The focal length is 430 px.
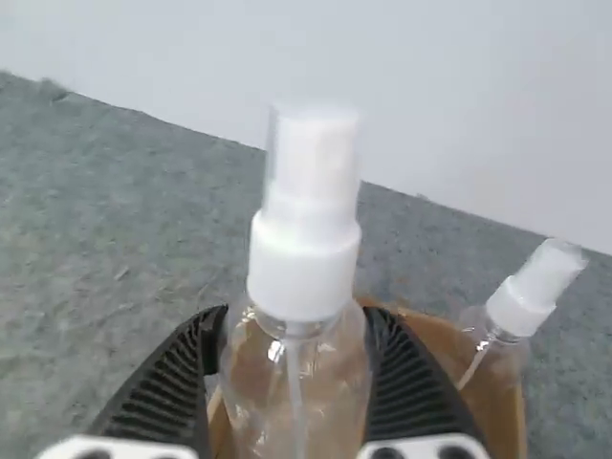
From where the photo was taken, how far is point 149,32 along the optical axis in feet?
1.284

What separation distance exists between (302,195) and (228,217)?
0.293 metres

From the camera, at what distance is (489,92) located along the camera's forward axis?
0.338 m

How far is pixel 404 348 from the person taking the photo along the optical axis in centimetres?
10.6

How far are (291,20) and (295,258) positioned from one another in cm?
30.9

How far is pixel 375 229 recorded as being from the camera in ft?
1.272

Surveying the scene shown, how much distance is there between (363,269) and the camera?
1.164 ft

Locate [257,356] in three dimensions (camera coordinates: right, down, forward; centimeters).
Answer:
(-1.5, 3.2, 10.9)

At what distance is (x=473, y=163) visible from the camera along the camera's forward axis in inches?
15.04

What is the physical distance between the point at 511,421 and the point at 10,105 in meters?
0.513

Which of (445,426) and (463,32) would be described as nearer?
(445,426)

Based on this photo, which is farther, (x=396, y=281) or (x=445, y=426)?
(x=396, y=281)

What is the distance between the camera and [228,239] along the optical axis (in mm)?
355

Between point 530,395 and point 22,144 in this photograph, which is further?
point 22,144

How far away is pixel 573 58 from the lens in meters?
0.304

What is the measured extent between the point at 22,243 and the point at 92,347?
111 mm

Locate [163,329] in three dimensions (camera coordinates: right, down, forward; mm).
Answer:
(-104, 68, 295)
